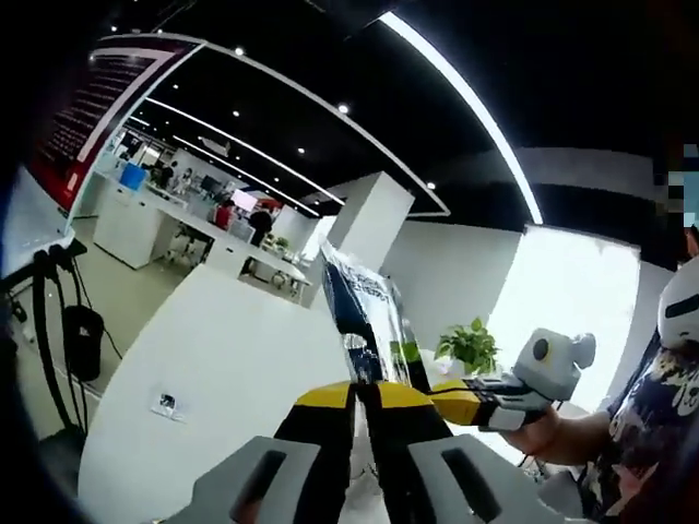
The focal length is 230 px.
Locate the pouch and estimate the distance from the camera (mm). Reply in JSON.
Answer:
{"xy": [366, 317], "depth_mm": 126}

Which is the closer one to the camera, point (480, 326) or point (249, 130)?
point (480, 326)

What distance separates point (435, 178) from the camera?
2786 millimetres

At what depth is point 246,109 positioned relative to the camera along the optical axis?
2.76m

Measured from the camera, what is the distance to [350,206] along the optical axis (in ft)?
10.43

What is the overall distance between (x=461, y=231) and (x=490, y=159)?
1303 mm

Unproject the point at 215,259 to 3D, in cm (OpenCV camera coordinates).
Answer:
(-144.3, -16.1, 197.7)

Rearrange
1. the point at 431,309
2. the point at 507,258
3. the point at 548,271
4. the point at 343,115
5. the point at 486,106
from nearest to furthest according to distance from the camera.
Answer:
the point at 486,106, the point at 548,271, the point at 343,115, the point at 507,258, the point at 431,309

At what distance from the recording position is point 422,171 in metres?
2.79

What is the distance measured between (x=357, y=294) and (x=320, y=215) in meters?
5.67

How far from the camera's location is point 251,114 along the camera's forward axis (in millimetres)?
2881

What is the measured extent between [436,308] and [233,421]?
2874 millimetres

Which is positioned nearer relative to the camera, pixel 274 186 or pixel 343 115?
pixel 343 115

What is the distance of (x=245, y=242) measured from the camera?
2.98 metres

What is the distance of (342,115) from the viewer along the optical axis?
2.19m

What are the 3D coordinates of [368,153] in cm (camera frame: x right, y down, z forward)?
(12.4, -178.1, 303.3)

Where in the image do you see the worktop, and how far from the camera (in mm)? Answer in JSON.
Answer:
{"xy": [218, 371], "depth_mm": 348}

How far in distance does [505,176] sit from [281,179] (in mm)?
5030

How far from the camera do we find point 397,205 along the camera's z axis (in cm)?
311.4
